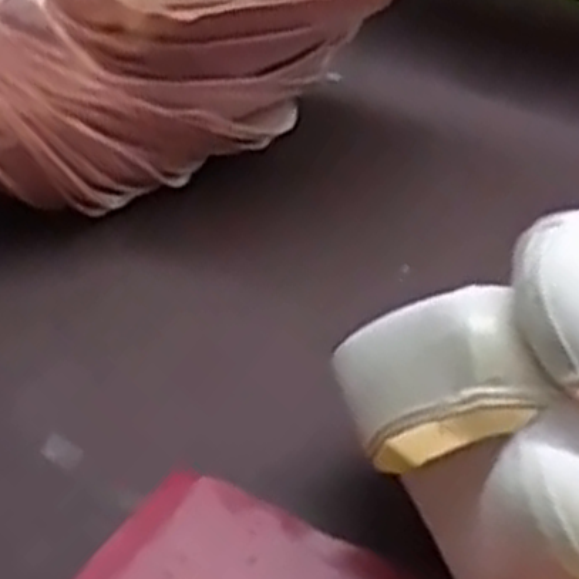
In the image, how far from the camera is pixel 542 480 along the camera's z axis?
1.163ft

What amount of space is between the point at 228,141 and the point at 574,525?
36.0 cm

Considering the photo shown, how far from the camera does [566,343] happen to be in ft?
1.180

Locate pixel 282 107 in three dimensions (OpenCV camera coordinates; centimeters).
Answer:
(-0.4, -10.5, 65.5)

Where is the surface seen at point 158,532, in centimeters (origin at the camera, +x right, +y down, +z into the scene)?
(-5.1, 9.5, 43.5)

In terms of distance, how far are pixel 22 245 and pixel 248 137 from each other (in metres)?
0.144

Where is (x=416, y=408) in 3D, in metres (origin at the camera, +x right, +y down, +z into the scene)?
(0.044, 0.041, 0.392)

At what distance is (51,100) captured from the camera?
0.566m

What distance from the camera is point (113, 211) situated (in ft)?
2.099

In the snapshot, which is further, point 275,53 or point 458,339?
point 275,53

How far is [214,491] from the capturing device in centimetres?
44.8

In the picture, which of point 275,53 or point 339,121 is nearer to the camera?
point 275,53

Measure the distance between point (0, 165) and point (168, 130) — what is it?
3.63 inches

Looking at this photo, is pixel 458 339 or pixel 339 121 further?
pixel 339 121

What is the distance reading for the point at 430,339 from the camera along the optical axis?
39.2 cm

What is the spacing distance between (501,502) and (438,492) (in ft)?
0.168

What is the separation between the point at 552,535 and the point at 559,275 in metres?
0.084

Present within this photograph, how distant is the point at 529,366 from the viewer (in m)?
0.378

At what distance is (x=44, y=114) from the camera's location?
567 millimetres

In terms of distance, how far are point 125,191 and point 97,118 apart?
2.36 inches

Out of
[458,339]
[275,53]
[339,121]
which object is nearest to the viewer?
[458,339]

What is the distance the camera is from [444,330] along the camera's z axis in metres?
0.390

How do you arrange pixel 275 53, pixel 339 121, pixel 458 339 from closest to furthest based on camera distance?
pixel 458 339 → pixel 275 53 → pixel 339 121
